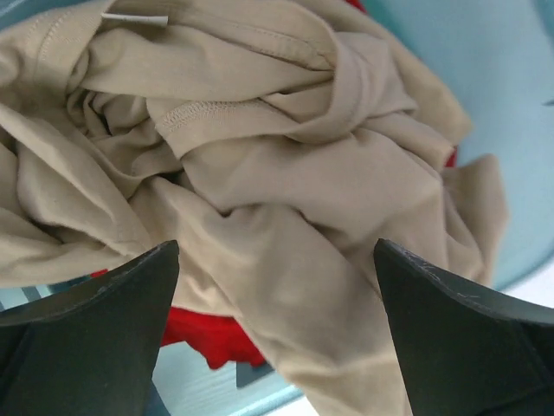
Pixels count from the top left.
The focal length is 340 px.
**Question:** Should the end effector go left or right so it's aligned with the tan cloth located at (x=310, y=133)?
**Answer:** right

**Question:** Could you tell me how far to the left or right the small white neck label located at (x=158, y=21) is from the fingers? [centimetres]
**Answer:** left 5.7

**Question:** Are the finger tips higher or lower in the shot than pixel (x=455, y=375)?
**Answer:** higher

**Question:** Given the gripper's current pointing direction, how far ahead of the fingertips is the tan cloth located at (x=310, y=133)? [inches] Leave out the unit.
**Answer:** 1.6

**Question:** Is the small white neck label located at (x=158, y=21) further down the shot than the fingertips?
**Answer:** no

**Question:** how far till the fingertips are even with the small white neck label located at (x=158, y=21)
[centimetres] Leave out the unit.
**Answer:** 10.5

